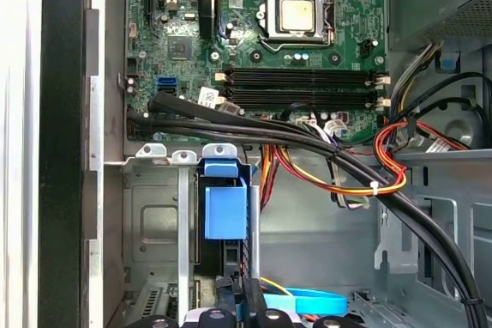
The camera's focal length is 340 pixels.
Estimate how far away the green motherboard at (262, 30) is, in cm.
32.3
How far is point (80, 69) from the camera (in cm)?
15.2
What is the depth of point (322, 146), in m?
0.254
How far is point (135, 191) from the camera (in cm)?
31.9
